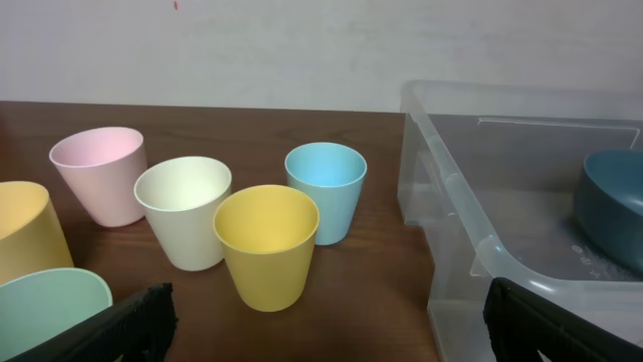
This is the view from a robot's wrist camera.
Prompt: Determine the vector, in metres, from the camera's origin to the yellow cup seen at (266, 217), with components along x forward, y right, z down.
Response: (0.279, -0.049, 0.031)

